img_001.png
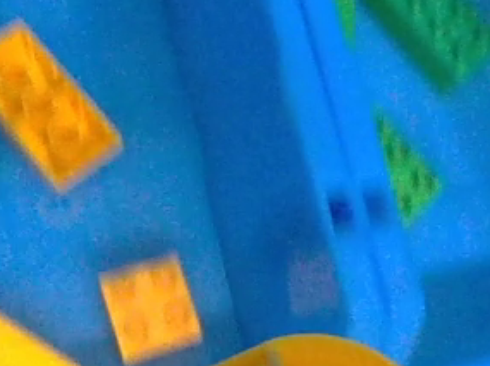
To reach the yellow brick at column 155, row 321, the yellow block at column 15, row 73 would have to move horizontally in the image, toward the right.
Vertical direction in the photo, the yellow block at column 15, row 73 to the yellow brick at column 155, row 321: down.
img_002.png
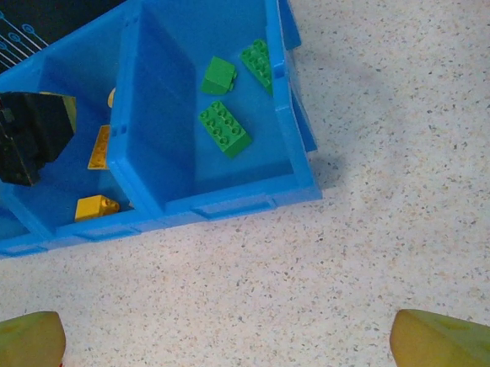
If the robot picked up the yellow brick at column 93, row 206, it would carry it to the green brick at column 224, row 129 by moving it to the right in the frame.
